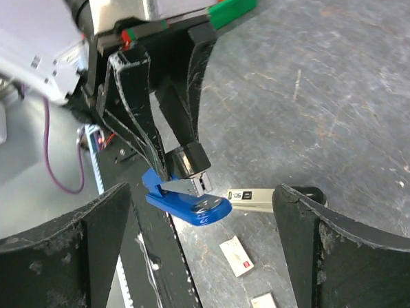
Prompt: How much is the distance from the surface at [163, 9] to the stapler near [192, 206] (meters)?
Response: 0.159 meters

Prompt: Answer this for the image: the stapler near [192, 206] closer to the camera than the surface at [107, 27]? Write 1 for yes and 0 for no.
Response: 0

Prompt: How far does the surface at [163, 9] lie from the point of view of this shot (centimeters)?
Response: 12.1 centimeters

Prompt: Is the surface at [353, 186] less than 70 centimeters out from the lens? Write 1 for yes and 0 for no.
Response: 1

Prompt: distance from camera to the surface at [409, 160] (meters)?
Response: 0.398 meters

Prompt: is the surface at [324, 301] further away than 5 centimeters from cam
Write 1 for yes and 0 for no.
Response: 1

